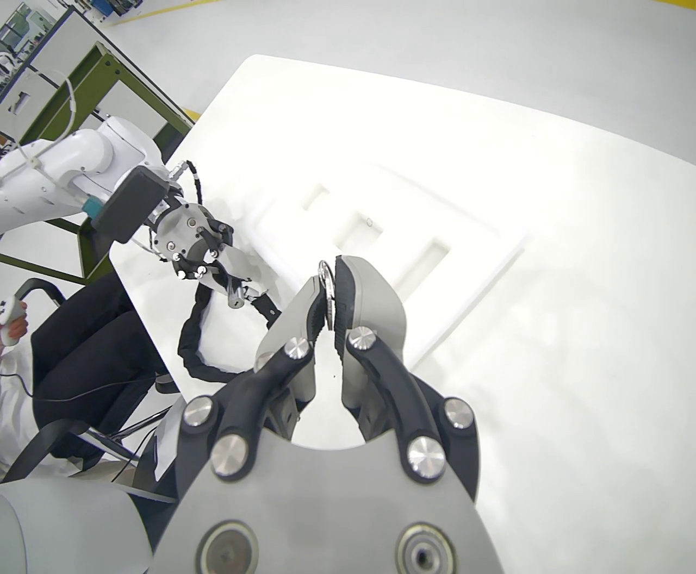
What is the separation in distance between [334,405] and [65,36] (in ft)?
7.192

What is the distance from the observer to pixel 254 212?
39.3cm

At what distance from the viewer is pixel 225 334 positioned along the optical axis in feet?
1.313

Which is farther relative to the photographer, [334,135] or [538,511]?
[334,135]

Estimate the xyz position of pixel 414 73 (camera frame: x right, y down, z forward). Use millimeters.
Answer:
(405, -1024, 1238)

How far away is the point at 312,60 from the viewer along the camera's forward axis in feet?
5.354

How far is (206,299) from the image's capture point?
1.410 ft

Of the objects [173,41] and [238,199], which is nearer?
[238,199]

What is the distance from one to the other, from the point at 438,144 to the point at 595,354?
293mm

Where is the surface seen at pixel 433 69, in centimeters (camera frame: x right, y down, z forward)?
(48.3, -101.3, 119.4)

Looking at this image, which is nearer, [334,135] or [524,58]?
[334,135]

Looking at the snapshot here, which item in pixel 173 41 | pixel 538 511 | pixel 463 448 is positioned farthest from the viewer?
pixel 173 41

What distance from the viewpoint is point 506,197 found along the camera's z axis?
0.938 feet

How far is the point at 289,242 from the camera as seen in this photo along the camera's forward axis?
354mm

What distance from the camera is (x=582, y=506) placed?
192 millimetres

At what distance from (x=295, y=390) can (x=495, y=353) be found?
246 millimetres

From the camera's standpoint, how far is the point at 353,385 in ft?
0.297

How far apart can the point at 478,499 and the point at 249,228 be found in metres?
0.413

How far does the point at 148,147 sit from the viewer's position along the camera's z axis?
0.336 metres

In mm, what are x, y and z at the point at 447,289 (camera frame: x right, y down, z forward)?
(113, 11, 256)

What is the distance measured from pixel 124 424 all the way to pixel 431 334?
84.9 cm

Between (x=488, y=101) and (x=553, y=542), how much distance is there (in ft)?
1.570

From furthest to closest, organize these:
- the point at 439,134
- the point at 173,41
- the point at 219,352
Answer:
the point at 173,41
the point at 219,352
the point at 439,134
